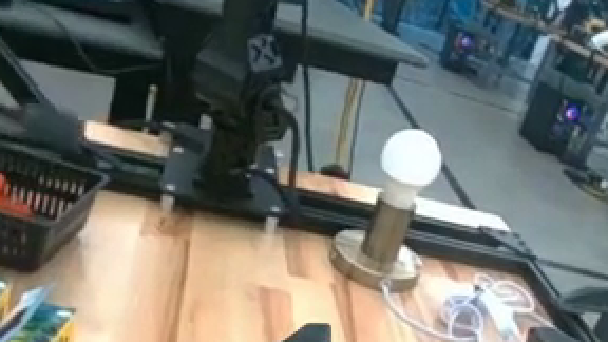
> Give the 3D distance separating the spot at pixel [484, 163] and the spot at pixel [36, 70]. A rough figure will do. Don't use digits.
Three thousand six hundred twenty-two millimetres.
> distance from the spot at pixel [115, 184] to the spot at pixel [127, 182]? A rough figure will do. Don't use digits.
Twelve millimetres.
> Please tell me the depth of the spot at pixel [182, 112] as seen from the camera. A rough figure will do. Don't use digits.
One thousand sixty-eight millimetres.
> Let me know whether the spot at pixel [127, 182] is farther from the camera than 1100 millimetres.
No.
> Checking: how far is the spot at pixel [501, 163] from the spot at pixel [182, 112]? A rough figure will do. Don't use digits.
Three thousand six hundred seventy-two millimetres.
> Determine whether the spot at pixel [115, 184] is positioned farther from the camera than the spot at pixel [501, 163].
No.
